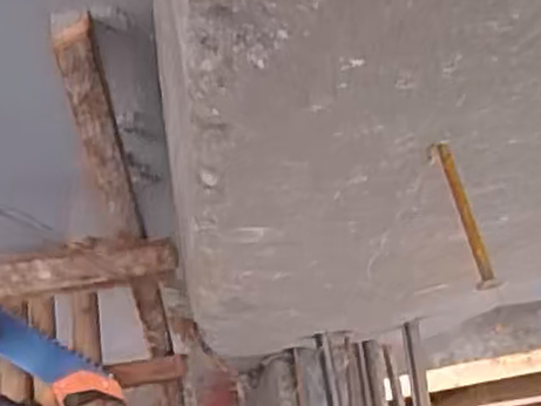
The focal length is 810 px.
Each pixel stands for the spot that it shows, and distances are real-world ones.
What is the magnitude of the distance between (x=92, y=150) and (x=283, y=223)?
0.563 meters

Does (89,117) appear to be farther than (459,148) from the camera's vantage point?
Yes

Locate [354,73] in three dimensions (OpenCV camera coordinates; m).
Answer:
(0.021, -0.033, 0.207)

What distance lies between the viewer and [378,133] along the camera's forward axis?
0.814ft

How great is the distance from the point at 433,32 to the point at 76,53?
59.5 cm

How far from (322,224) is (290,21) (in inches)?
6.67

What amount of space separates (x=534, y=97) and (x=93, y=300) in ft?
4.176

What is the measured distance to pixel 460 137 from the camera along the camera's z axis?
26.1 centimetres

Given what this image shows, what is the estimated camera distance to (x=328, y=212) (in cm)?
32.1

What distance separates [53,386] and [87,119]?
67.2 centimetres

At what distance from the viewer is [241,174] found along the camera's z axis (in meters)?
0.271

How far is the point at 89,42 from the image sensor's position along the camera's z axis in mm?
742

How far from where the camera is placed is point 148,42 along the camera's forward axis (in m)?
0.791

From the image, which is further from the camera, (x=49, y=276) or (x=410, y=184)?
(x=49, y=276)

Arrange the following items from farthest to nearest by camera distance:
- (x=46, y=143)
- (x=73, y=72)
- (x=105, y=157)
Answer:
(x=46, y=143) → (x=105, y=157) → (x=73, y=72)

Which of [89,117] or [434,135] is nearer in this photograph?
[434,135]

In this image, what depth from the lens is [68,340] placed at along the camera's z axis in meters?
1.396

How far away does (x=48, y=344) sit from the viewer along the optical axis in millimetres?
1380

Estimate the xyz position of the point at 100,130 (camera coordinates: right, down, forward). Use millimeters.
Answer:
(-179, -76, 835)

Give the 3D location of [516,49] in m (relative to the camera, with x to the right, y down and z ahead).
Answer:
(0.060, -0.037, 0.204)

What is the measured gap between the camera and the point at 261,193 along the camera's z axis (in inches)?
11.53

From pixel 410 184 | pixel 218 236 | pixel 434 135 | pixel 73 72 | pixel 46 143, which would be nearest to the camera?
pixel 434 135

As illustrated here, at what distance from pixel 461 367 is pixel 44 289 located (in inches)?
30.40
